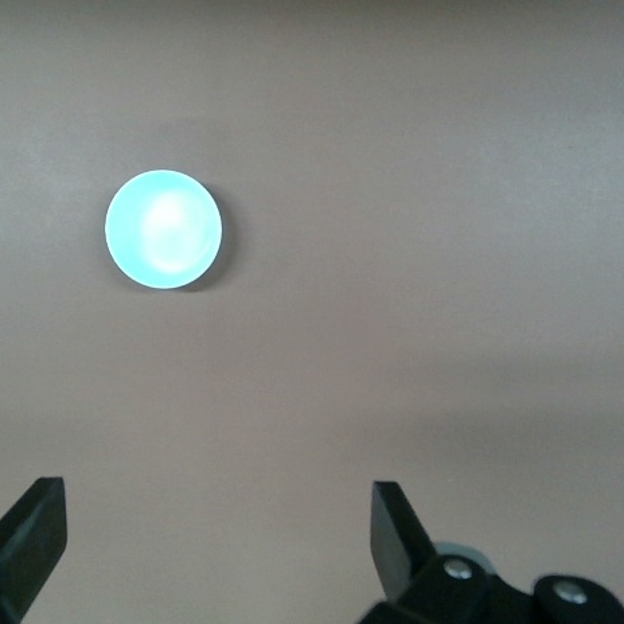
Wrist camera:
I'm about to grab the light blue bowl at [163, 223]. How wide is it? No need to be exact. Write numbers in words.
five inches
